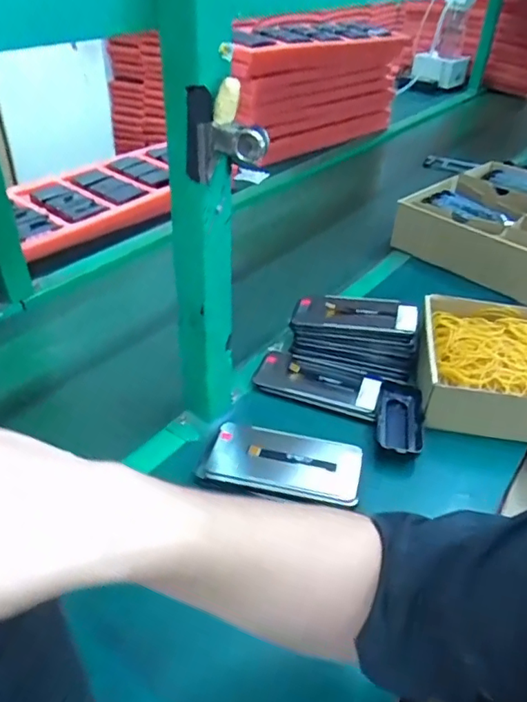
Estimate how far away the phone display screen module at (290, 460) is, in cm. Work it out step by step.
Opposite edges: (209, 450), (360, 478)
True size ≈ 16.0 cm
Size in the image = √((360 − 209)² + (478 − 450)²) = 154 px
Focal length ≈ 550 px
Depth = focal length × true size / size in the image = 550 × 16.0 / 154 = 57.1 cm
